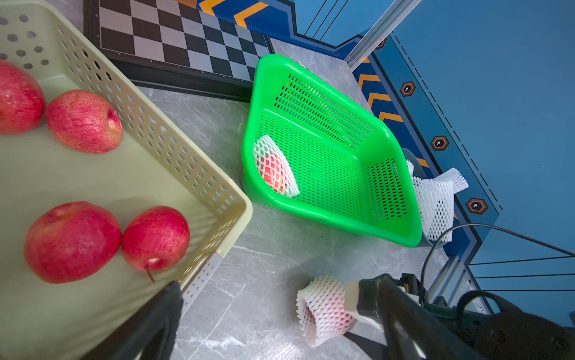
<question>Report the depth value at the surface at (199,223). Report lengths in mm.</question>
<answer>269 mm</answer>
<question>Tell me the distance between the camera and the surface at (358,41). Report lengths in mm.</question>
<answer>733 mm</answer>
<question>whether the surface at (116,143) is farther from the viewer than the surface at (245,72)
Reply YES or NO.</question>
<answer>NO</answer>
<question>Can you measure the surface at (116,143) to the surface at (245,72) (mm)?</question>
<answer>241 mm</answer>
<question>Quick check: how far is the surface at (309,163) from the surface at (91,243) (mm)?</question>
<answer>349 mm</answer>
